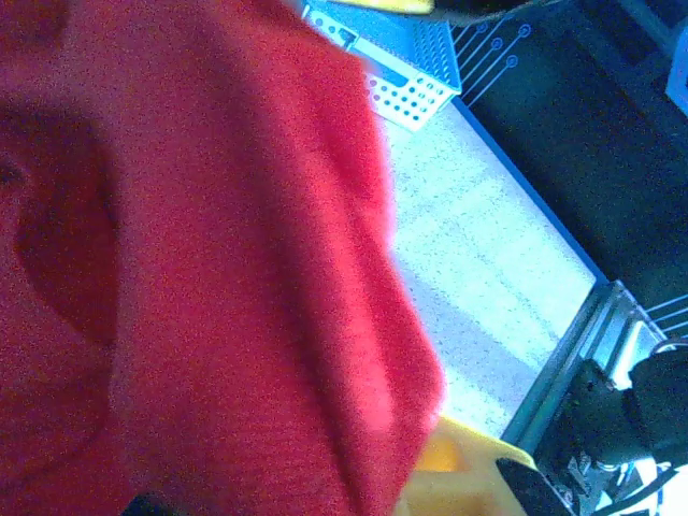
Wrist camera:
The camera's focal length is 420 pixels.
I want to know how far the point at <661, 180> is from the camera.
The point at <661, 180> sits about 22.4 in away.
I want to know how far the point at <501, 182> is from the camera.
The point at <501, 182> sits about 24.3 in away.
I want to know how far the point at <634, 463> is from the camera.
The point at <634, 463> sits about 16.9 in away.
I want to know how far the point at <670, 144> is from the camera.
The point at <670, 144> sits about 21.6 in away.
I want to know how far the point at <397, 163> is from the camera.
The point at <397, 163> sits about 19.9 in away.
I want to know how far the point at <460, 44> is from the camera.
The point at <460, 44> sits about 26.8 in away.
